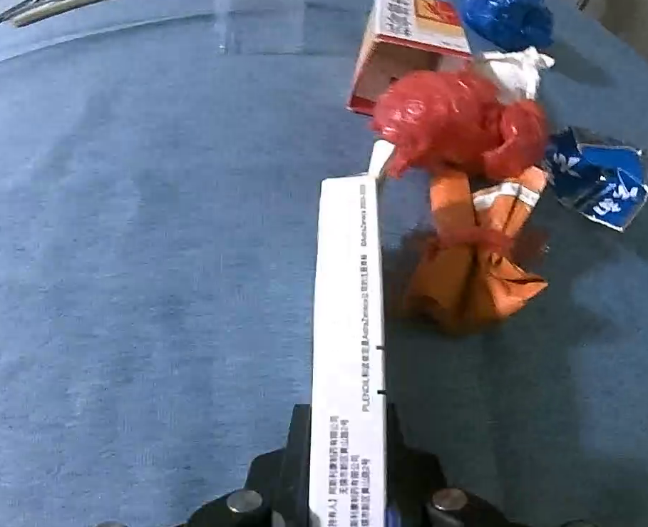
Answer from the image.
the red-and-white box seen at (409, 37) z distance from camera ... 186 millimetres
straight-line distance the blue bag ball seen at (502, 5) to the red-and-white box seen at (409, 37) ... 145 millimetres
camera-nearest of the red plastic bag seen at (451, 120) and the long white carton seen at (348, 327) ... the long white carton
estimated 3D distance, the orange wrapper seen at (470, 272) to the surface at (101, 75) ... 223 millimetres
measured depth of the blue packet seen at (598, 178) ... 192 millimetres
